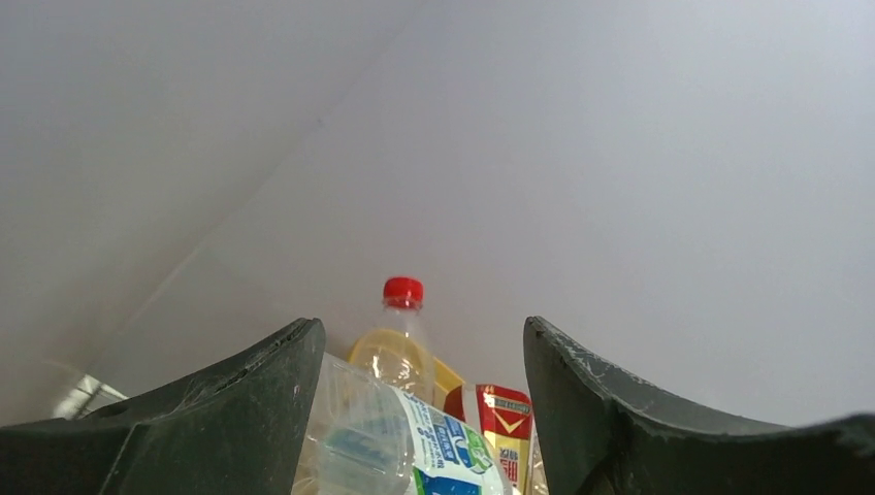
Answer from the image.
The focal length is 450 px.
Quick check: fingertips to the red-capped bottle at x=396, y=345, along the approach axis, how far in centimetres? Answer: around 9.8 cm
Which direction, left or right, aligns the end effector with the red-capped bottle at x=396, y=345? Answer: left
